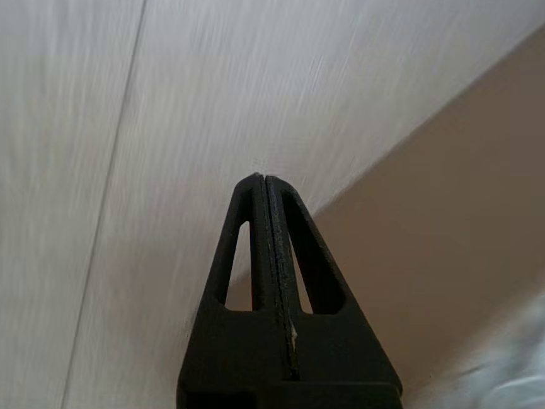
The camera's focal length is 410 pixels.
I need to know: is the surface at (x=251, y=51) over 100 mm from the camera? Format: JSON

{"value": true}

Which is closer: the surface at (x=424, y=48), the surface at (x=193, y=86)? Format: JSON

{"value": "surface at (x=193, y=86)"}

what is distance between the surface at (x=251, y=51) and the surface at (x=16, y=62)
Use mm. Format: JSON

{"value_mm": 119}

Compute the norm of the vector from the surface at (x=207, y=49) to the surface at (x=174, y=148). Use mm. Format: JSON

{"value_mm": 55}

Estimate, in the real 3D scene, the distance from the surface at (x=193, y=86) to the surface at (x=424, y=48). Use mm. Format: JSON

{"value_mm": 140}

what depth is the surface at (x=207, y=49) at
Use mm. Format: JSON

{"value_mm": 213}

